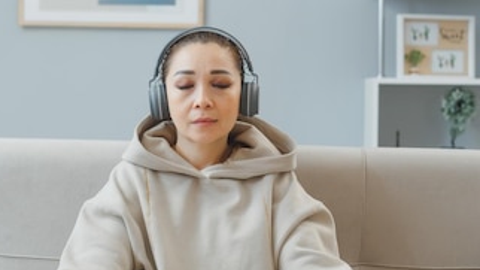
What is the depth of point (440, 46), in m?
4.152
